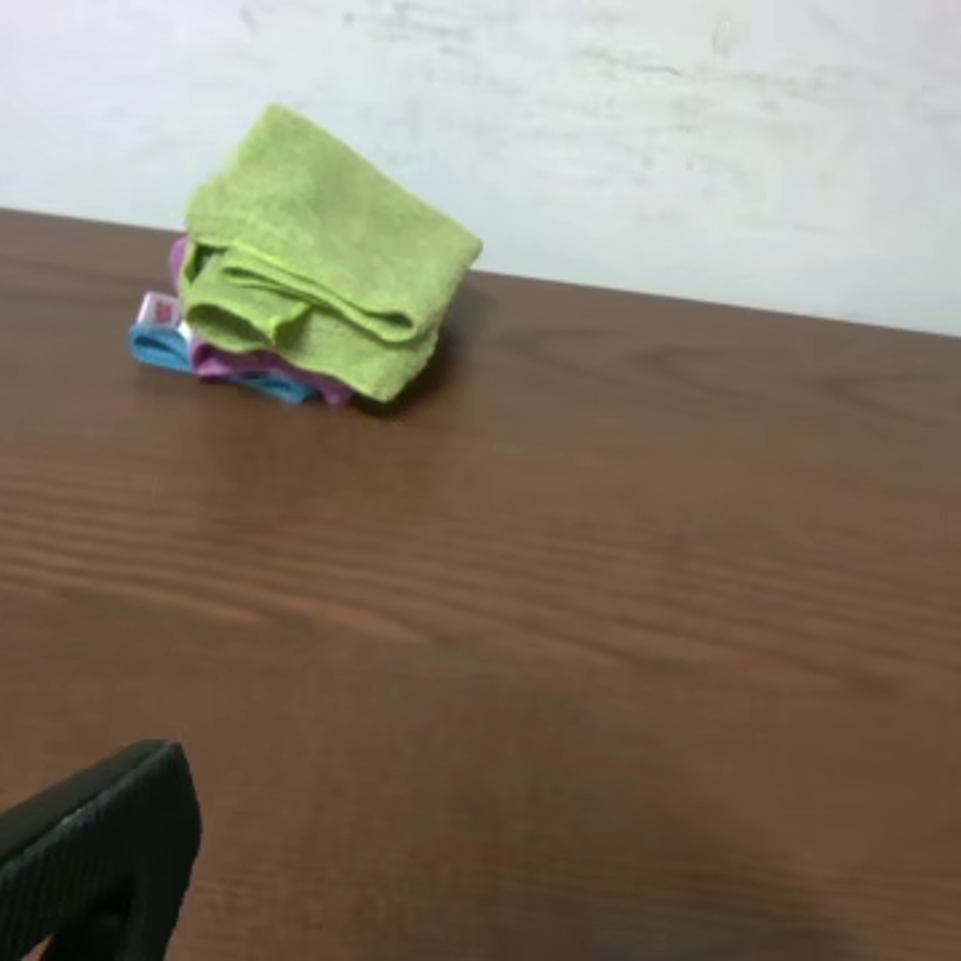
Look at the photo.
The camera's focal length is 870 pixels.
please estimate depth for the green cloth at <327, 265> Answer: 40.6 centimetres
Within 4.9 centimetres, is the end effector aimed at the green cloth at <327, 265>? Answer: no
